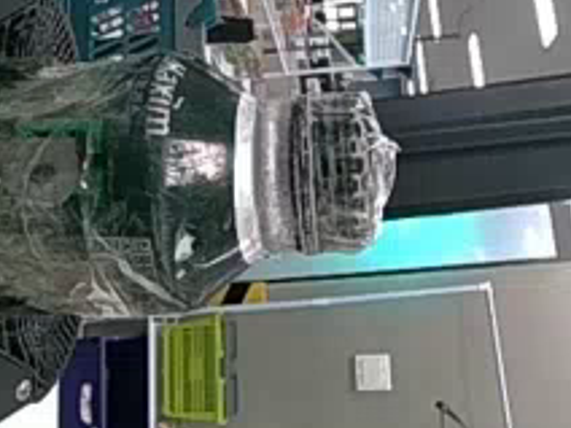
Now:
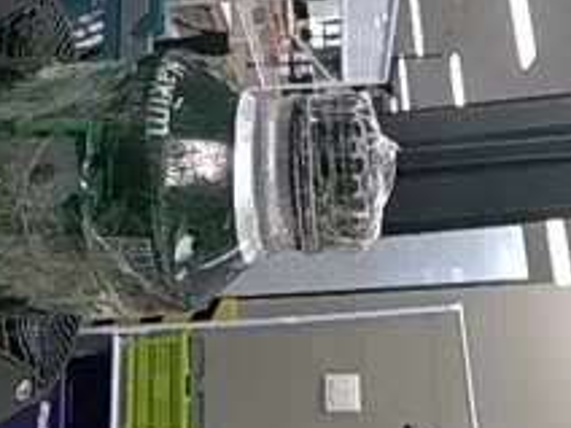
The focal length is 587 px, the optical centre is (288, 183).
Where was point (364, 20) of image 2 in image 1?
[383, 1]
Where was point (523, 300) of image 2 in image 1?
[551, 278]
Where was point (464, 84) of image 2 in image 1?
[484, 64]
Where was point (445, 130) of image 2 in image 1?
[466, 111]
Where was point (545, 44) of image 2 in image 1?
[567, 22]
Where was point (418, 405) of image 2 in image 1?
[449, 383]
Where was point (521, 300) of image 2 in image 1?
[548, 278]
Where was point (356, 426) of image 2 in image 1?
[388, 405]
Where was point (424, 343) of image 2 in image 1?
[453, 322]
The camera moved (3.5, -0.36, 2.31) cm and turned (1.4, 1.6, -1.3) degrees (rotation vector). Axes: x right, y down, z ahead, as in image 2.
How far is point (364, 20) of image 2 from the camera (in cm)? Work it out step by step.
In image 1: (383, 1)
Lens distortion: small
Without the rotation = (383, 1) rotated by (-1.4, -1.6, 1.3) degrees = (370, 19)
Disparity in x = 370 - 364 = 6 px, too small to triangulate
Estimated depth ~ 204.4 cm
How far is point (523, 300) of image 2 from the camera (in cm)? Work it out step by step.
In image 1: (551, 278)
Lens distortion: small
Without the rotation = (551, 278) rotated by (-1.4, -1.6, 1.3) degrees = (530, 297)
Disparity in x = 530 - 523 = 7 px, too small to triangulate
Estimated depth ~ 205.8 cm
